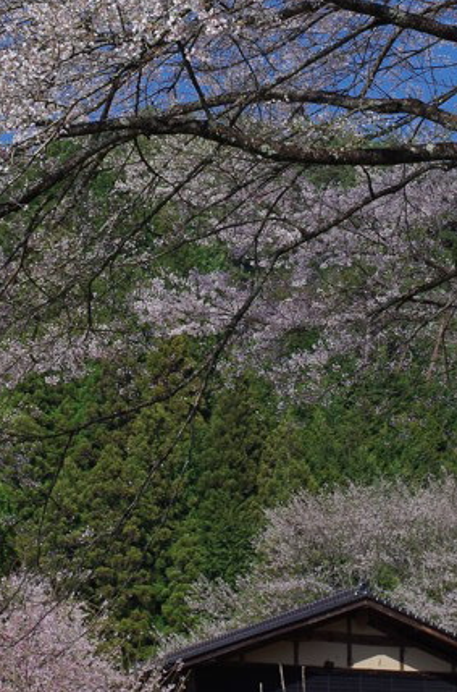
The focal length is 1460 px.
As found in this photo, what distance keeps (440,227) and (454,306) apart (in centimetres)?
223

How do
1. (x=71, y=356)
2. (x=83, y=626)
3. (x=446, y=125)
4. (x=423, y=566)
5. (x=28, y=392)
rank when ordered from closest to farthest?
1. (x=446, y=125)
2. (x=71, y=356)
3. (x=28, y=392)
4. (x=83, y=626)
5. (x=423, y=566)

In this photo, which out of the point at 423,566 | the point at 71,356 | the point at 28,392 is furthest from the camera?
the point at 423,566

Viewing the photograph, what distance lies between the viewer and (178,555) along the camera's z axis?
31094 mm

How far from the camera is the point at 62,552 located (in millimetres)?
5759

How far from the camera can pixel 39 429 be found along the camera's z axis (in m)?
6.77

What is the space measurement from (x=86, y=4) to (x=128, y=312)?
10.8 feet

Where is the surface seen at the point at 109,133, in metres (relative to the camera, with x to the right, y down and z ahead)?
(-0.44, -0.78, 5.27)

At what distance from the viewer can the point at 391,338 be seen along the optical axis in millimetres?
7769

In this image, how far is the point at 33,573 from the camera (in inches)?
227

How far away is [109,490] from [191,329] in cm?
204

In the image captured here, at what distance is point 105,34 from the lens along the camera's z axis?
15.7ft

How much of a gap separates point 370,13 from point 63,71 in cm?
111

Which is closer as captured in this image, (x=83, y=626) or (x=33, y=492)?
(x=33, y=492)

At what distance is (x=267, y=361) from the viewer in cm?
800

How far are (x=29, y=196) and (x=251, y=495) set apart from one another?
91.2ft

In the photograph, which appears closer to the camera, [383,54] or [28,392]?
[383,54]

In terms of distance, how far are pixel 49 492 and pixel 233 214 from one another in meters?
1.55

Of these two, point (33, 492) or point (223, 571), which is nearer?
point (33, 492)

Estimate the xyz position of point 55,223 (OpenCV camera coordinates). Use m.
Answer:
(-0.70, -0.49, 5.86)

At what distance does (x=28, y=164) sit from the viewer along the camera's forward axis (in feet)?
16.2

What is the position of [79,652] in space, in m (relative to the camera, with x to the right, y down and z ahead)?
(-1.60, 3.27, 15.94)

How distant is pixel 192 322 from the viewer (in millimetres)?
7933
